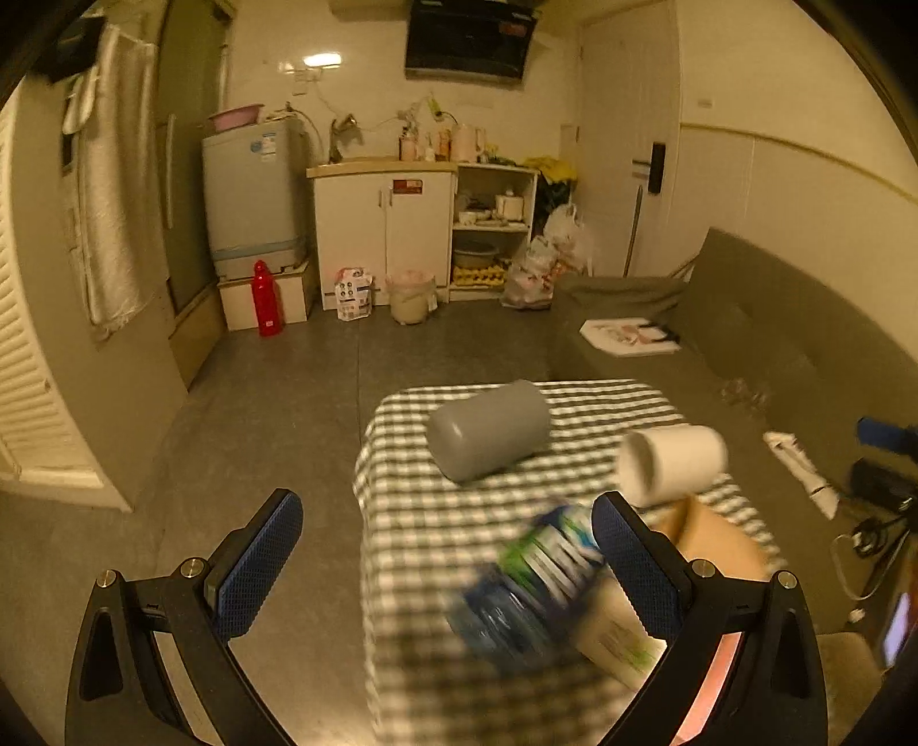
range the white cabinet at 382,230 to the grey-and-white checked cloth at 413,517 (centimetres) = 167.9
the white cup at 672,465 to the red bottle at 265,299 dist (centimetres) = 171.5
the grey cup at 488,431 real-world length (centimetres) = 11.4
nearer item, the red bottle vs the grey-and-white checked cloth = grey-and-white checked cloth
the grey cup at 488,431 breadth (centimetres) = 7.1
